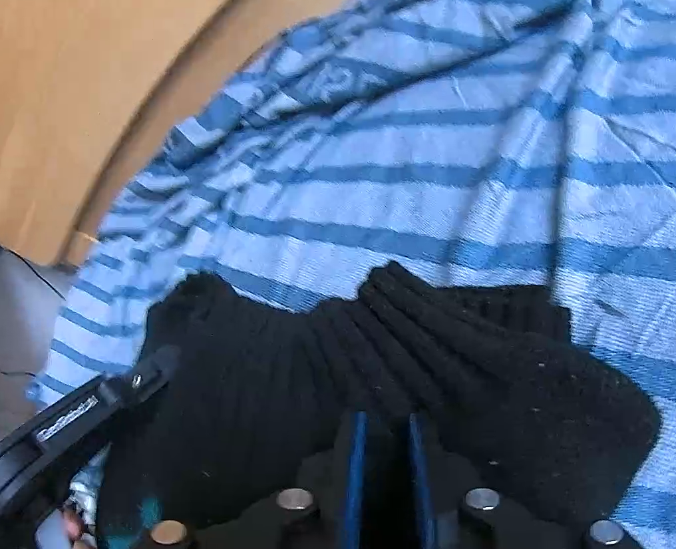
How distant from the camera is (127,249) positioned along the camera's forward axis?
43.6 centimetres

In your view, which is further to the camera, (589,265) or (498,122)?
(498,122)

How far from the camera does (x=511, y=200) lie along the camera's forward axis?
173mm

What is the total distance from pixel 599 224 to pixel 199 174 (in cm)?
38.8

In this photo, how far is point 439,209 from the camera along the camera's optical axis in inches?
7.90

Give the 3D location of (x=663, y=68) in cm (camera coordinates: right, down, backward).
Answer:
(16.0, -11.0, -13.9)

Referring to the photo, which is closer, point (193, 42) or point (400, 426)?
point (400, 426)

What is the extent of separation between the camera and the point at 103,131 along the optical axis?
0.490 metres

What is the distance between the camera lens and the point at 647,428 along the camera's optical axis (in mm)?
92

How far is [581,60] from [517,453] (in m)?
0.204

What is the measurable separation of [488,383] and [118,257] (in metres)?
0.446

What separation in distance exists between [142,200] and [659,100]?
0.513 m

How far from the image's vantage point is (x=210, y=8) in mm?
449

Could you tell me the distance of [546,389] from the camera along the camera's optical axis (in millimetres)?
113

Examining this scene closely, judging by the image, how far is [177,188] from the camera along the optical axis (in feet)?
1.418

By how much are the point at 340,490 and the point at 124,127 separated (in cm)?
58.0

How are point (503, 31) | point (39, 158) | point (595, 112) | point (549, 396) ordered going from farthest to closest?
point (39, 158) > point (503, 31) > point (595, 112) > point (549, 396)

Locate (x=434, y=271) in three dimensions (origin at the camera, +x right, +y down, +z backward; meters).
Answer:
(0.043, -0.002, -0.183)

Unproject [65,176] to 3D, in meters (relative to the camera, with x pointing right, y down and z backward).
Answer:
(-0.407, -0.151, -0.500)

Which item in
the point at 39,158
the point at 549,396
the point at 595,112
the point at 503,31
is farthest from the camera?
the point at 39,158

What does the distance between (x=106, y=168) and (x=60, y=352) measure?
276 mm

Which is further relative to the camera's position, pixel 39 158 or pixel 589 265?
pixel 39 158

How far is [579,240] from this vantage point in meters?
0.140
